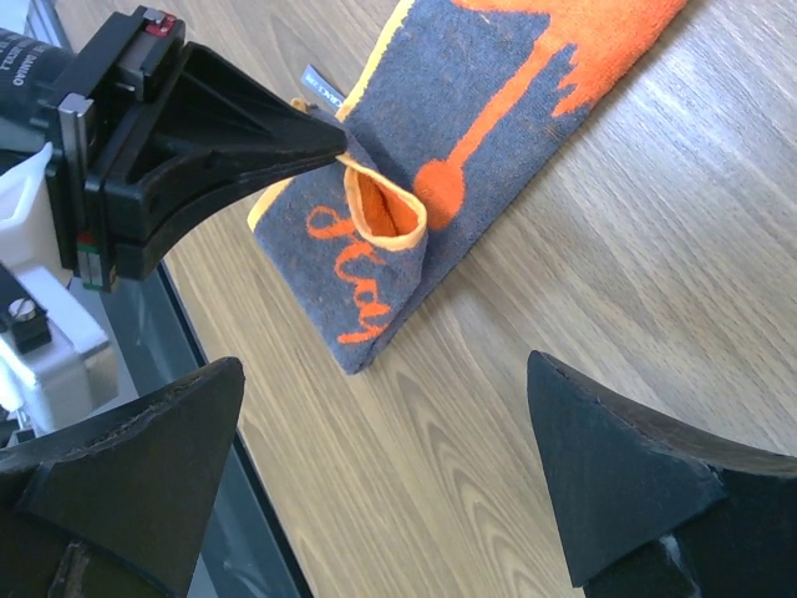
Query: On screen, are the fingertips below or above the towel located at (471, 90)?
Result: Below.
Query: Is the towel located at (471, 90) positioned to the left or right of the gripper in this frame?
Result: Right.
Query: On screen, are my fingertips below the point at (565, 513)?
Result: No.
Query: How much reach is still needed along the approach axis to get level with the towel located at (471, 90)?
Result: 6.2 in.
